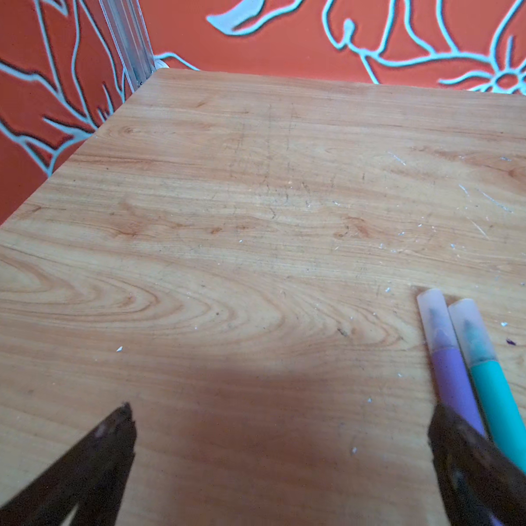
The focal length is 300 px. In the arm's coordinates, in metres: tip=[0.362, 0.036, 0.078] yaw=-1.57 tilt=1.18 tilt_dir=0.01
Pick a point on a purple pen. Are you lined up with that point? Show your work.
Purple pen: pixel (455, 391)
Spot straight below the gripper: (279, 459)
Gap right in the image ≈ 0.091 m
Gap up in the image ≈ 0.025 m
Image right, in the arm's axes = (cos(yaw), sin(yaw)) = (cos(-1.57), sin(-1.57)) = (0.001, -1.000)
Image up, in the arm's axes = (-sin(yaw), cos(yaw)) = (1.000, 0.001)
Move = gap right · image right + gap up · image up = 0.091 · (0.001, -1.000) + 0.025 · (1.000, 0.001) = (0.025, -0.091) m
Target = tip + move = (0.362, 0.036) + (0.025, -0.091) = (0.387, -0.055) m
Distance to move = √(0.025² + (-0.091)²) = 0.094 m
Lined up (within 0.02 m)? 0.094 ≥ 0.02, so no
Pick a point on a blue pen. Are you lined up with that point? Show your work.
Blue pen: pixel (505, 422)
Spot straight below the gripper: (279, 459)
Gap right in the image ≈ 0.109 m
Gap up in the image ≈ 0.011 m
Image right, in the arm's axes = (cos(yaw), sin(yaw)) = (cos(-1.57), sin(-1.57)) = (0.001, -1.000)
Image up, in the arm's axes = (-sin(yaw), cos(yaw)) = (1.000, 0.001)
Move = gap right · image right + gap up · image up = 0.109 · (0.001, -1.000) + 0.011 · (1.000, 0.001) = (0.011, -0.109) m
Target = tip + move = (0.362, 0.036) + (0.011, -0.109) = (0.373, -0.073) m
Distance to move = √(0.011² + (-0.109)²) = 0.110 m
Lined up (within 0.02 m)? 0.110 ≥ 0.02, so no
